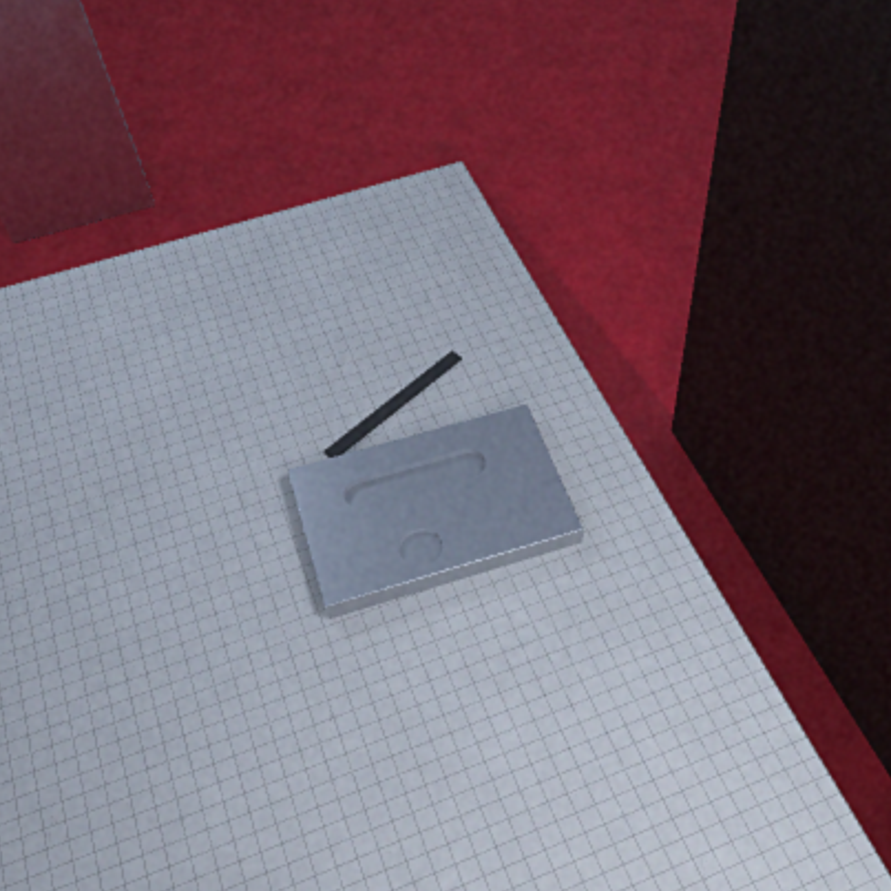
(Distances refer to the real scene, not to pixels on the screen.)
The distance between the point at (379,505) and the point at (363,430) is 0.095 m.
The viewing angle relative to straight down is 38°.
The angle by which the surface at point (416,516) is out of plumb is 90°.
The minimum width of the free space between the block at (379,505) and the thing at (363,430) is 0.011 m.
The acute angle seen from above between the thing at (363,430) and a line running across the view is 45°.
